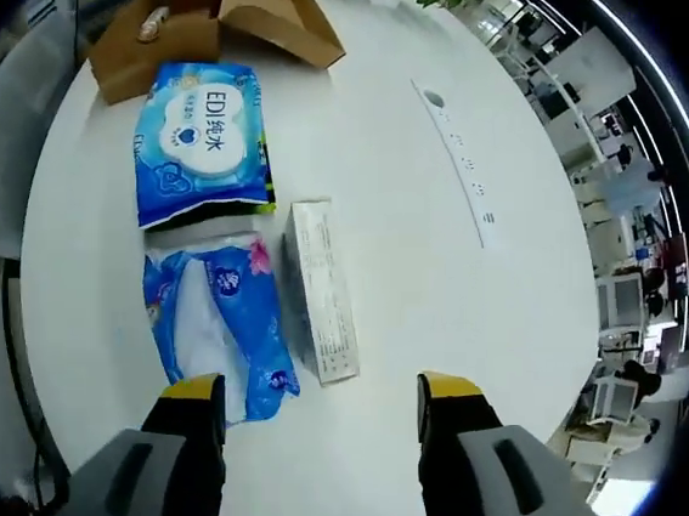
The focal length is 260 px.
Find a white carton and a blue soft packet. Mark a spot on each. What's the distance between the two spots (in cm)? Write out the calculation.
White carton: at (312, 260), depth ≈ 15.7 cm
Blue soft packet: at (199, 139), depth ≈ 17.0 cm
Offset across the image ≈ 13.4 cm
Depth offset = 17.0 − 15.7 = 1.3 cm
Straight-line distance = √(offset across the image² + depth offset²) = √(13.4² + 1.3²) = 13.5 cm
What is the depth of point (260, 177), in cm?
18.0
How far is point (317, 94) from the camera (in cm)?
26.3
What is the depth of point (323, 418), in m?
0.198
